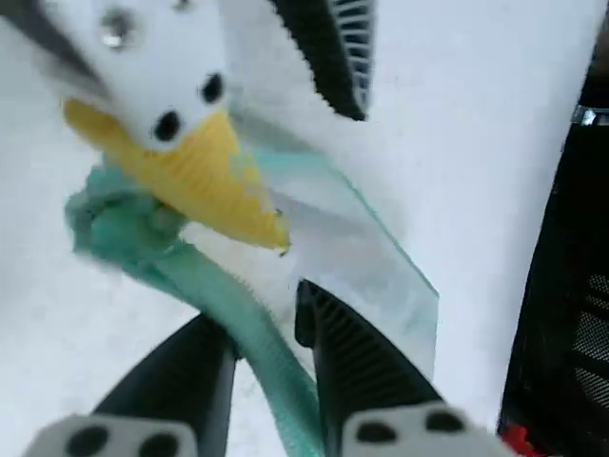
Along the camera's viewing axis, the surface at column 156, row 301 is 0.265 m out.
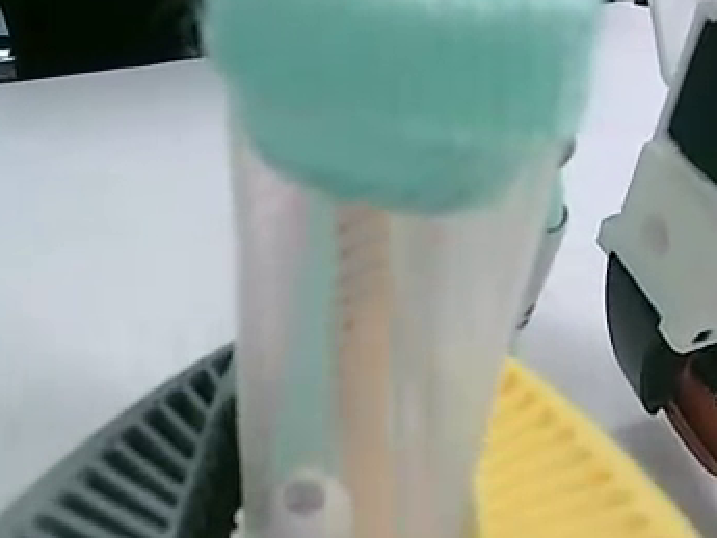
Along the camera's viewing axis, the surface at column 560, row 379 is 0.316 m out.
